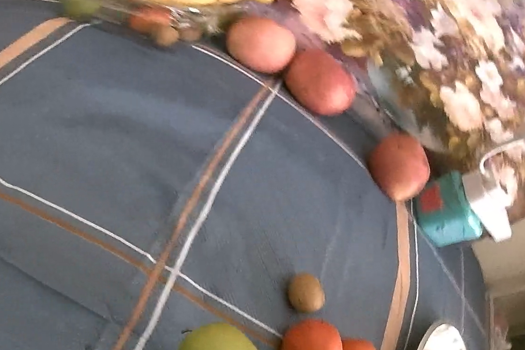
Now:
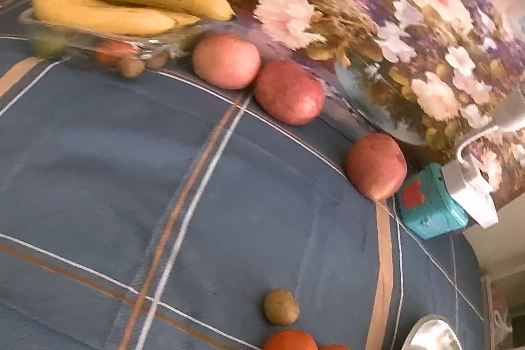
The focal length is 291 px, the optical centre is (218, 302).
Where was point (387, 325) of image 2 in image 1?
[402, 326]
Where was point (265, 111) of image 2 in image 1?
[295, 98]
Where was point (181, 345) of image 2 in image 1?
[198, 323]
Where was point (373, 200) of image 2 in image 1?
[394, 199]
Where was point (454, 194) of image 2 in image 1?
[472, 204]
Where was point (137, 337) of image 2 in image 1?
[152, 310]
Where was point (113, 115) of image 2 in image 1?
[143, 79]
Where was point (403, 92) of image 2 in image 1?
[431, 98]
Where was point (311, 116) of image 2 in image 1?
[341, 109]
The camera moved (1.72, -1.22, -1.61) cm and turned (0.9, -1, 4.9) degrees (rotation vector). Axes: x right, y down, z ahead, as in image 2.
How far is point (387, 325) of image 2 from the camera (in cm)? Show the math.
Same point in image 1: (402, 326)
Lens distortion: too large to triangulate
Estimated depth ≈ 26.3 cm
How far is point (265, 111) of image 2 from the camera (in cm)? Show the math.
Same point in image 1: (295, 98)
Lens distortion: too large to triangulate
Estimated depth ≈ 26.5 cm
